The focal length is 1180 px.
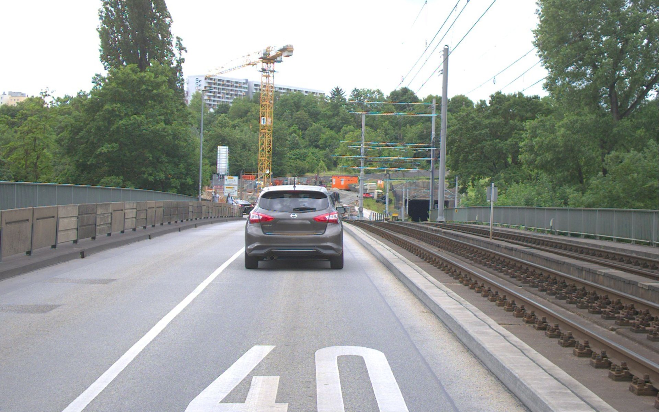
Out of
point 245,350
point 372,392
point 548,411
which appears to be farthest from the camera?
point 245,350

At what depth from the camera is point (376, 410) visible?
7.82 m

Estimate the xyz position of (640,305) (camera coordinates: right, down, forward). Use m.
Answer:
(4.01, 1.32, 15.09)

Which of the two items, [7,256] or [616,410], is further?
[7,256]

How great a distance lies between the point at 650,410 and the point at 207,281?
10.7 metres

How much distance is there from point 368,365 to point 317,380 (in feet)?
3.28

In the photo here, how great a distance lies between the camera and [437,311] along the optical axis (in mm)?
14089

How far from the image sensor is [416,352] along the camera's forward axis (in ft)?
34.8

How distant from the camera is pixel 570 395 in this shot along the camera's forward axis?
777cm

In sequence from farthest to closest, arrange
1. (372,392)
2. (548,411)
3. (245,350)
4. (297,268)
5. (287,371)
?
(297,268), (245,350), (287,371), (372,392), (548,411)

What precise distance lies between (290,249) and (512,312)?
6.03m

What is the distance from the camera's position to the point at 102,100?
258 ft

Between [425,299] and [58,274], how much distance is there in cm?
651

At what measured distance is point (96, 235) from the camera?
2610cm

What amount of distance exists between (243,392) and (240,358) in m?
1.67

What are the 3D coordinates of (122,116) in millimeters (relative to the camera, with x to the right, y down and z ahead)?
(-13621, -5656, 78126)

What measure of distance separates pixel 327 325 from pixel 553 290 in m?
6.46

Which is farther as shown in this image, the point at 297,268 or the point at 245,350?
the point at 297,268

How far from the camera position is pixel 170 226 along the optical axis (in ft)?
126

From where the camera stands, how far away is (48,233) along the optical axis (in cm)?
2136

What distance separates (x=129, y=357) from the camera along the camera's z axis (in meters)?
10.1

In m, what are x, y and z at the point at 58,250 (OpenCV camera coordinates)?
(-5.12, 0.92, 22.37)

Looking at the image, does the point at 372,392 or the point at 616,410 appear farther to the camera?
the point at 372,392
